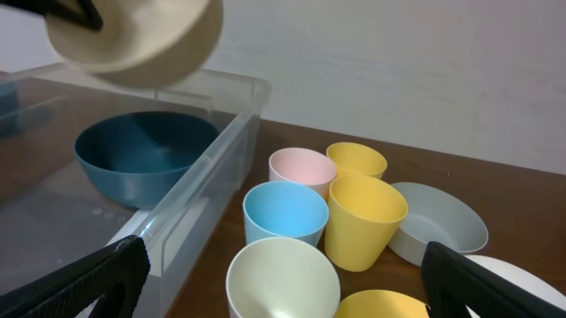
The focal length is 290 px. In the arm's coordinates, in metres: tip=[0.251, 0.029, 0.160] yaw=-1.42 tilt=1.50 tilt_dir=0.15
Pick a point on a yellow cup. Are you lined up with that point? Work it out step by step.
Yellow cup: at (368, 206)
Where the gripper would land if lowered vertically: below the image
Gap right in the image ≈ 0.105 m
Gap up in the image ≈ 0.191 m
Image right, in the arm's axes = (cos(yaw), sin(yaw)) = (cos(-1.42), sin(-1.42)) = (0.150, -0.989)
Image up, in the arm's axes = (-sin(yaw), cos(yaw)) = (0.989, 0.150)
Move = gap right · image right + gap up · image up = 0.105 · (0.150, -0.989) + 0.191 · (0.989, 0.150) = (0.205, -0.075) m
New position = tip + move = (0.251, 0.029) + (0.205, -0.075) = (0.456, -0.046) m
Length of the move = √(0.205² + (-0.075)²) = 0.218 m
Lined up (within 0.02 m)? 0.218 ≥ 0.02, so no
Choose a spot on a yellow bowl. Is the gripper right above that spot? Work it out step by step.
Yellow bowl: at (368, 304)
Where the gripper would land if lowered vertically: below the image
Gap right in the image ≈ 0.080 m
Gap up in the image ≈ 0.080 m
Image right, in the arm's axes = (cos(yaw), sin(yaw)) = (cos(-1.42), sin(-1.42)) = (0.150, -0.989)
Image up, in the arm's axes = (-sin(yaw), cos(yaw)) = (0.989, 0.150)
Move = gap right · image right + gap up · image up = 0.080 · (0.150, -0.989) + 0.080 · (0.989, 0.150) = (0.091, -0.067) m
New position = tip + move = (0.251, 0.029) + (0.091, -0.067) = (0.342, -0.038) m
Length of the move = √(0.091² + (-0.067)²) = 0.113 m
Lined up (within 0.02 m)? 0.113 ≥ 0.02, so no
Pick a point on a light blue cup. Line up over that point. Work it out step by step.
Light blue cup: at (286, 208)
Where the gripper would land if lowered vertically: below the image
Gap right in the image ≈ 0.012 m
Gap up in the image ≈ 0.169 m
Image right, in the arm's axes = (cos(yaw), sin(yaw)) = (cos(-1.42), sin(-1.42)) = (0.150, -0.989)
Image up, in the arm's axes = (-sin(yaw), cos(yaw)) = (0.989, 0.150)
Move = gap right · image right + gap up · image up = 0.012 · (0.150, -0.989) + 0.169 · (0.989, 0.150) = (0.169, 0.013) m
New position = tip + move = (0.251, 0.029) + (0.169, 0.013) = (0.420, 0.042) m
Length of the move = √(0.169² + 0.013²) = 0.169 m
Already lined up (within 0.02 m)? 0.169 ≥ 0.02, so no
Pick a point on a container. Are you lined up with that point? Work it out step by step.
Container: at (62, 221)
Where the gripper would land if lowered vertically: below the image
Gap right in the image ≈ -0.231 m
Gap up in the image ≈ 0.172 m
Image right, in the arm's axes = (cos(yaw), sin(yaw)) = (cos(-1.42), sin(-1.42)) = (0.150, -0.989)
Image up, in the arm's axes = (-sin(yaw), cos(yaw)) = (0.989, 0.150)
Move = gap right · image right + gap up · image up = -0.231 · (0.150, -0.989) + 0.172 · (0.989, 0.150) = (0.135, 0.254) m
New position = tip + move = (0.251, 0.029) + (0.135, 0.254) = (0.386, 0.283) m
Length of the move = √(0.135² + 0.254²) = 0.288 m
Lined up (within 0.02 m)? 0.288 ≥ 0.02, so no
